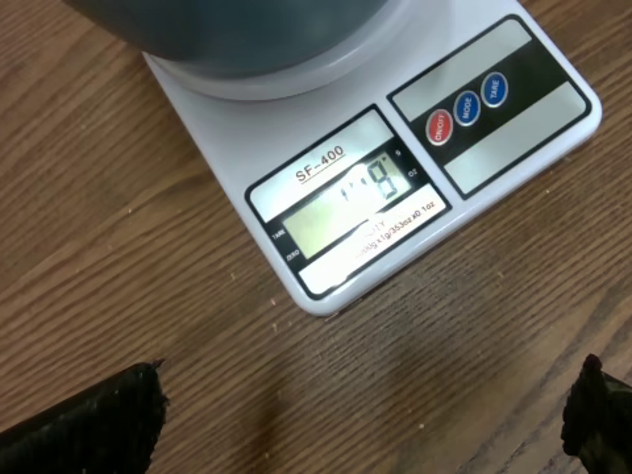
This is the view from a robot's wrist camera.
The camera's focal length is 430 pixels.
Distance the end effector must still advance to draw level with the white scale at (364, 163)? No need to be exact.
~10 cm
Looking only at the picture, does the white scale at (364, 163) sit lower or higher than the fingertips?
higher
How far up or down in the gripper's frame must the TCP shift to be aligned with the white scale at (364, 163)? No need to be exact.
up by 2 cm
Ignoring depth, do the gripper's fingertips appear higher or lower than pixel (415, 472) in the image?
higher
